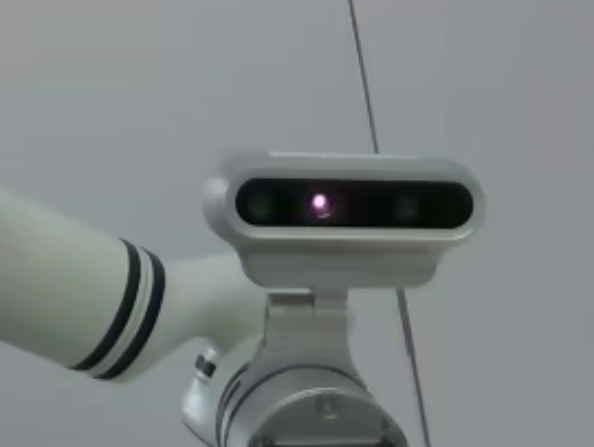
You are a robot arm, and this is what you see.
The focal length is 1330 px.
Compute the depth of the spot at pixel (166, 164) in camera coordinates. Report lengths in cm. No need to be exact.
82

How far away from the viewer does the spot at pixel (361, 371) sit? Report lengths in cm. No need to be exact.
83

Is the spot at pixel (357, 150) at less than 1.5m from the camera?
yes

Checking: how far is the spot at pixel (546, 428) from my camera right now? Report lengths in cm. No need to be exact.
84

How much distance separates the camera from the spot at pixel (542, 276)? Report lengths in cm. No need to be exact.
84

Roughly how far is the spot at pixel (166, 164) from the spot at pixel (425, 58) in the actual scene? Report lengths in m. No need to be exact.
0.17

